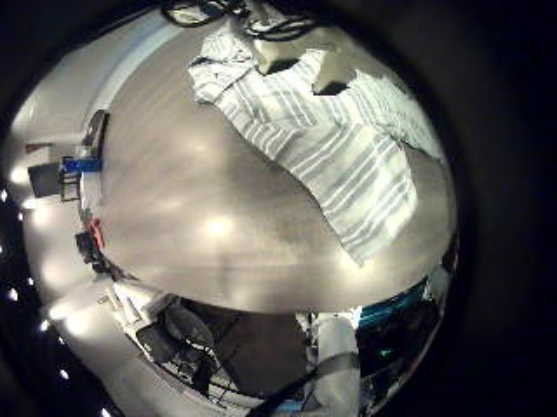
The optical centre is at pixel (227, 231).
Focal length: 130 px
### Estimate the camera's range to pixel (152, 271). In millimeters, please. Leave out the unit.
367

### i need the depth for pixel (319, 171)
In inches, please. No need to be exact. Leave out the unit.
5

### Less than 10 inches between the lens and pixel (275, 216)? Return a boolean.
True

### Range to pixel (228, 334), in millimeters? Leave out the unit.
1468

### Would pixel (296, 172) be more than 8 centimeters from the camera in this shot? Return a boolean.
True

